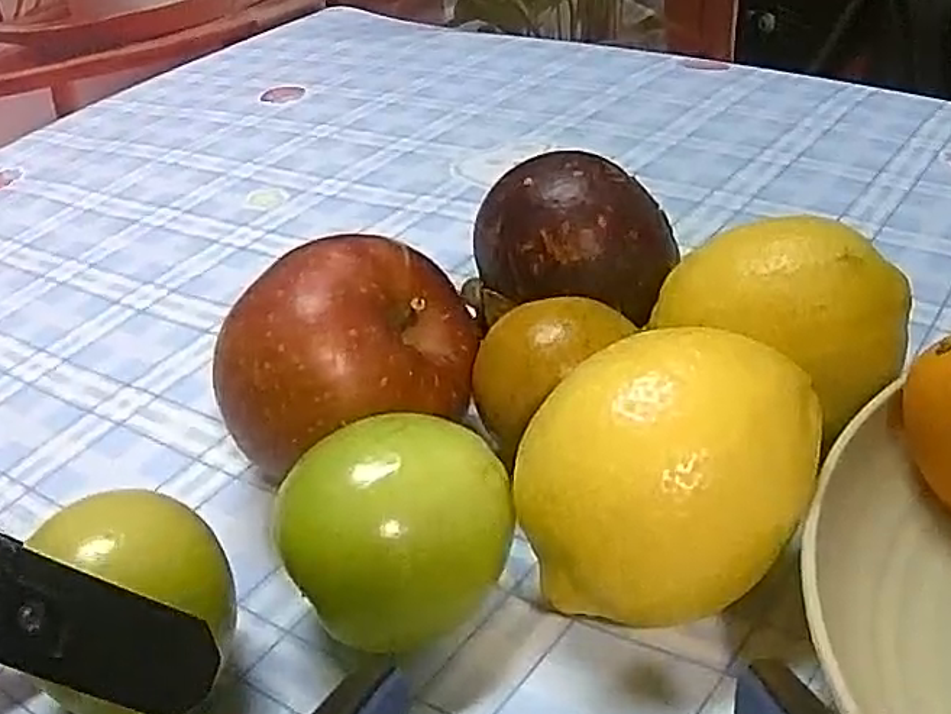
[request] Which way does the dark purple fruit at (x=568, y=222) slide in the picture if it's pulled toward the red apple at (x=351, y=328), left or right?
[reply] Left
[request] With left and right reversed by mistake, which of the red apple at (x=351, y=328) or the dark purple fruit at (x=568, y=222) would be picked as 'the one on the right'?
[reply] The red apple
